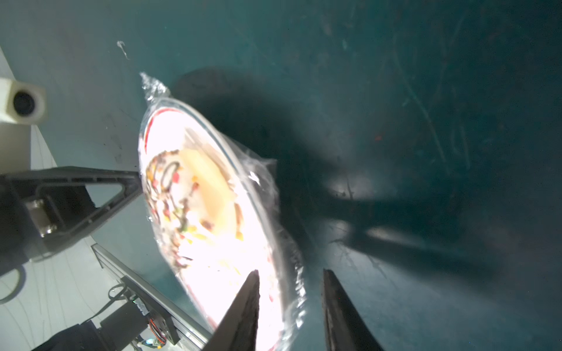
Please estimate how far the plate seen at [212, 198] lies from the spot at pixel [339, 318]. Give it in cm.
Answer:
I'd say 7.9 cm.
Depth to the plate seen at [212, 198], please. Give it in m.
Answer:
Roughly 0.109 m from the viewpoint.
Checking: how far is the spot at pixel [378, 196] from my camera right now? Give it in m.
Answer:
It's roughly 0.092 m from the lens.
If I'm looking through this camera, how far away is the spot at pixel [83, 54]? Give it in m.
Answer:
Depth: 0.215 m.
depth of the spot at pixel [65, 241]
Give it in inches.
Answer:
That's 6.3 in.
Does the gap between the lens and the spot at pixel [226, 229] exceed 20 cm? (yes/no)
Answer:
no
